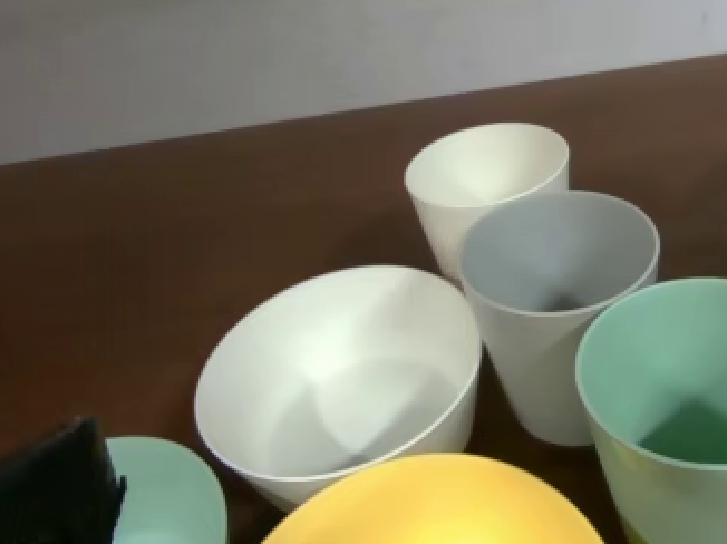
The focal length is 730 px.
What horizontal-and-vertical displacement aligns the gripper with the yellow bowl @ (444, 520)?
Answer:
0.8 centimeters to the left, 13.4 centimeters down.
